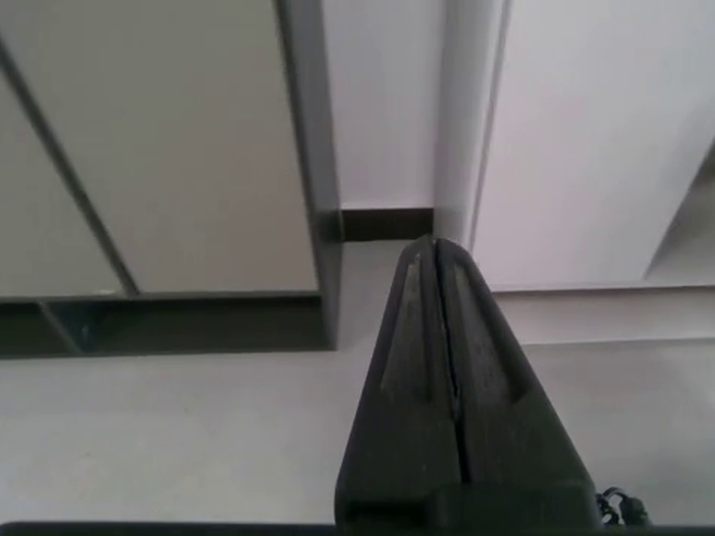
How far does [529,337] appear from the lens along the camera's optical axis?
0.796m

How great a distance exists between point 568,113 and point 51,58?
0.533 m

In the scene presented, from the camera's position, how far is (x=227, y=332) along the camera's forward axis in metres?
0.836

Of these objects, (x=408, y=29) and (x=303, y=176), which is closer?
(x=303, y=176)

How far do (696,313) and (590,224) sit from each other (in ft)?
1.143

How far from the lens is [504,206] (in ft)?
2.007

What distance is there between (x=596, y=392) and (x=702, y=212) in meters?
0.366

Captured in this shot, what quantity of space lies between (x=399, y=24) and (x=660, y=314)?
0.644 metres

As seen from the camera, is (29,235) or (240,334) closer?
(29,235)

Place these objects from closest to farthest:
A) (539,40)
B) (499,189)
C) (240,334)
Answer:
(539,40) < (499,189) < (240,334)

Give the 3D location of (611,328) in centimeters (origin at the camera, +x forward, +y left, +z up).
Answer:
(79.0, -42.9, -10.2)

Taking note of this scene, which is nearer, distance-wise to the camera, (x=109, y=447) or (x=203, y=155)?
(x=203, y=155)

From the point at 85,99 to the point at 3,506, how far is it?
56.1 centimetres

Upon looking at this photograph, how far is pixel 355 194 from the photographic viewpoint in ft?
3.167

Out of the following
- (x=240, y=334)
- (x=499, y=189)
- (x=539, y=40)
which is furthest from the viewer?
(x=240, y=334)

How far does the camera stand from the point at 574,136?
542 millimetres

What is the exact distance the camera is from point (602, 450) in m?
0.685

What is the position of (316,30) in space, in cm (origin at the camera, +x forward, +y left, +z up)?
(65.9, 5.3, 31.6)

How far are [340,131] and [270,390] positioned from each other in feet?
1.511

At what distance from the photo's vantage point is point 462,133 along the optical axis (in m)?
0.617

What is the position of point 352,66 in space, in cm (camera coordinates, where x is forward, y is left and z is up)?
(79.0, 0.7, 32.4)

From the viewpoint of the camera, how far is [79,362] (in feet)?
2.774

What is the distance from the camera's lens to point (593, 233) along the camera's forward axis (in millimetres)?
638
